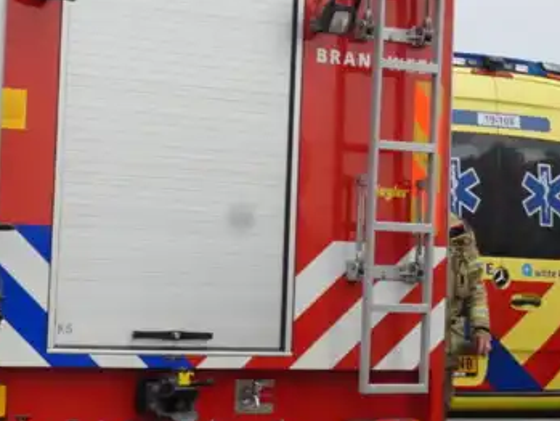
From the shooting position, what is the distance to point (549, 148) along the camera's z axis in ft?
39.6

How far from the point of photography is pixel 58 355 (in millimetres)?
6737

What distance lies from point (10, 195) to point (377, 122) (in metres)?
1.46

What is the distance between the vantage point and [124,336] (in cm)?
689

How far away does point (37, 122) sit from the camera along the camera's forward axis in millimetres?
6713

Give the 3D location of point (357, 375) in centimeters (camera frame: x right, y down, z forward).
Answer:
(30, 63, 738)

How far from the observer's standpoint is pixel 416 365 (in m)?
7.46

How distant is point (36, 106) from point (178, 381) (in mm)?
1112

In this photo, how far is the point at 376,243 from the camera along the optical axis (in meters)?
7.36

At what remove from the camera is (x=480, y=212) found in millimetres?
11797

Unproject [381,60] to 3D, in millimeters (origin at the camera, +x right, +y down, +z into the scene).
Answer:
(382, -567, 7254)

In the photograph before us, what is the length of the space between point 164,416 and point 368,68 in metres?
1.55

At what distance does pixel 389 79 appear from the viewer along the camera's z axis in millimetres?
7426

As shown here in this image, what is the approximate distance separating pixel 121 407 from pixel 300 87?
1372 mm

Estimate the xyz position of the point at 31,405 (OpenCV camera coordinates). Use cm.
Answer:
(-86, 67, 674)

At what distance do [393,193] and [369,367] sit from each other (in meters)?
0.68

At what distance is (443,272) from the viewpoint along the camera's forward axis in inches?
295

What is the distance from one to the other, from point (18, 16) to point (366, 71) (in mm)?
1434
